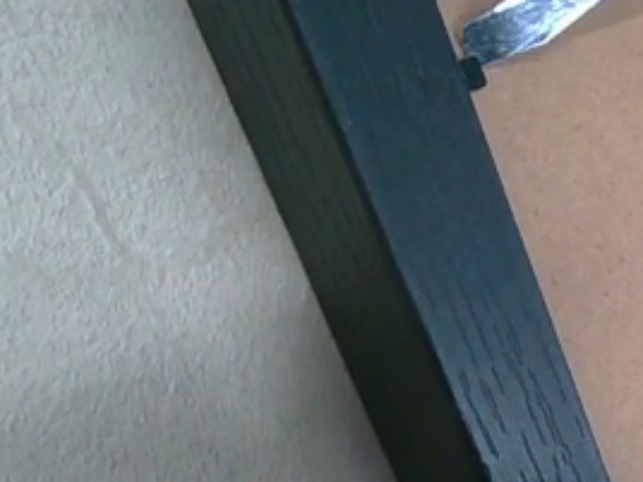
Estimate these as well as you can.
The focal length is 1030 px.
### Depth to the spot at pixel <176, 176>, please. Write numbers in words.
Fourteen centimetres.

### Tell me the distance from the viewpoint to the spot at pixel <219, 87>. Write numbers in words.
Fourteen centimetres.

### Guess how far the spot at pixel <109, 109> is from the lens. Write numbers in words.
Fourteen centimetres.

